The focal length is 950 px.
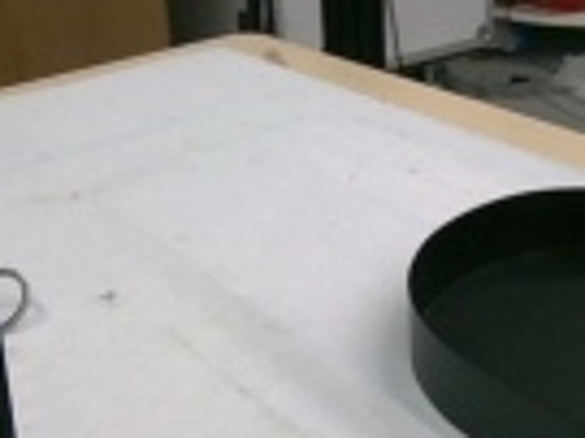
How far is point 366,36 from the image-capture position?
157.8 cm

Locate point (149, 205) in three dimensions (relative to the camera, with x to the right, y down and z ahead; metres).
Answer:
(-0.071, -0.006, 0.483)

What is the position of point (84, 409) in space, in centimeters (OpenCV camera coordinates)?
(-7.2, 6.7, 33.0)

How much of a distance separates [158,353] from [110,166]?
20.1 cm

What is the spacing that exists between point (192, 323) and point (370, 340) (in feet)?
0.238

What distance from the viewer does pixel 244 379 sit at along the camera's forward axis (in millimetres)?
338

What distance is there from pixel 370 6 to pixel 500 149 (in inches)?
42.81

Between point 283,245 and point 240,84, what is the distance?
249 mm

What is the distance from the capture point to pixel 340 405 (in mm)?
319

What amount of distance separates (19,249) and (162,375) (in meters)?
0.138

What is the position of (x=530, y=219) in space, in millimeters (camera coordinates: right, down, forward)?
(101, 0, 392)

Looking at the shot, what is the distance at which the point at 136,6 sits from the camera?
7.291 ft

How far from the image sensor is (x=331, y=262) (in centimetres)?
41.4

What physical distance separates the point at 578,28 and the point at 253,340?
113.62 inches

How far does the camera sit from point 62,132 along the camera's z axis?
23.50 inches

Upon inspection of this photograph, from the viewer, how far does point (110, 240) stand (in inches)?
17.78

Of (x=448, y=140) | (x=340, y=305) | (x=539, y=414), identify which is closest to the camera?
(x=539, y=414)

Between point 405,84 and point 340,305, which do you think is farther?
point 405,84

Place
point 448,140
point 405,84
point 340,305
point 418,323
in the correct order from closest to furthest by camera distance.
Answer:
point 418,323, point 340,305, point 448,140, point 405,84

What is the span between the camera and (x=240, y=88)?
0.652m

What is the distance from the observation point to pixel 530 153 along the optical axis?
0.511m

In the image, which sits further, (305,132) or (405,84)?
(405,84)
